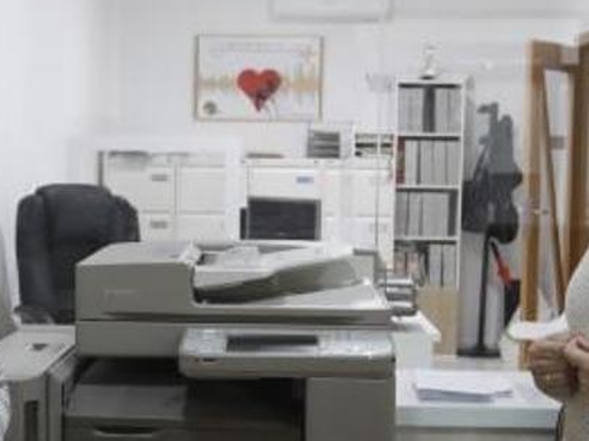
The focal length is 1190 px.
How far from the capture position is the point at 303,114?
3.58 meters

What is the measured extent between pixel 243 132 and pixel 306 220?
38 cm

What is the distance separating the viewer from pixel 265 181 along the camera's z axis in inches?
141

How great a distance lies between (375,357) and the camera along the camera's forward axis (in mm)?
2153

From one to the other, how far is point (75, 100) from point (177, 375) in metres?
1.46

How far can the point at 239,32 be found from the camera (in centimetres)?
357

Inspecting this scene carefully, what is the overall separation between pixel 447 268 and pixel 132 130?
3.54 ft

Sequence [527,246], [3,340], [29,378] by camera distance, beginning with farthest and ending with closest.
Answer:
[527,246]
[3,340]
[29,378]

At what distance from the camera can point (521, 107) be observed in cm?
324

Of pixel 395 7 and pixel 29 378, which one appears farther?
pixel 395 7

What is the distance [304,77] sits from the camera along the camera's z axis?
3.56m

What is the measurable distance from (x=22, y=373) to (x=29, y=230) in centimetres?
135

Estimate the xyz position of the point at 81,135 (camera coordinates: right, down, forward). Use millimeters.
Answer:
(-659, -265, 3638)

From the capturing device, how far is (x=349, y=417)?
217 centimetres

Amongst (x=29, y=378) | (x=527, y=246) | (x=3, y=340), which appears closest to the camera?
(x=29, y=378)

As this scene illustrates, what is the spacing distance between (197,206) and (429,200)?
72 centimetres

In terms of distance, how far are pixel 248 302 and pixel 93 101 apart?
4.97 ft

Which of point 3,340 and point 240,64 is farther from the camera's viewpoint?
point 240,64

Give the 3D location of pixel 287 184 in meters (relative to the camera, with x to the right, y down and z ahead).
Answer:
(-0.03, -0.11, 3.56)

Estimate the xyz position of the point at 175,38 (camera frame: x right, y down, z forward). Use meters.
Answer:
(-0.36, -0.55, 3.58)

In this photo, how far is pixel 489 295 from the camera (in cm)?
320

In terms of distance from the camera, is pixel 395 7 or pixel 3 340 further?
pixel 395 7

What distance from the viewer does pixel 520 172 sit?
3.23m
